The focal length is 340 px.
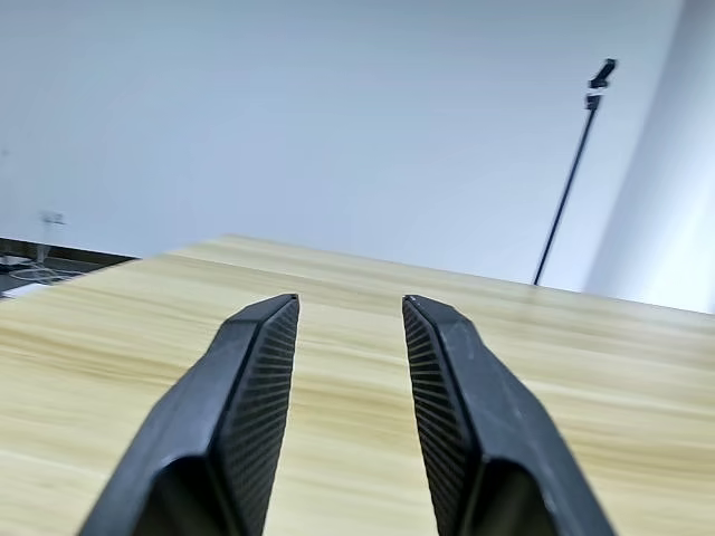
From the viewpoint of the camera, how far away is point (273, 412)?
0.08 meters

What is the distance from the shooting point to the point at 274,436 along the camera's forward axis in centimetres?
7.9

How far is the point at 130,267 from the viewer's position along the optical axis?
0.56m

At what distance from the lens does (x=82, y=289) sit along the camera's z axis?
1.490ft

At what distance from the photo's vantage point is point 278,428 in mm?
82

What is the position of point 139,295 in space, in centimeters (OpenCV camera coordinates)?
(-30.2, 1.2, 46.5)

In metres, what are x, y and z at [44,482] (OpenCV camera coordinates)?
(-0.183, 0.114, 0.193)

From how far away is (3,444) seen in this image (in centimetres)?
21.0

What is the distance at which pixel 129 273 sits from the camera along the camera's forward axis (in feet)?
1.78

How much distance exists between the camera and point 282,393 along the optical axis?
8.5 centimetres

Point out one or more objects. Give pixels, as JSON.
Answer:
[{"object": "thin black stand", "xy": [569, 184]}, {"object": "bare white wall", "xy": [280, 112]}]
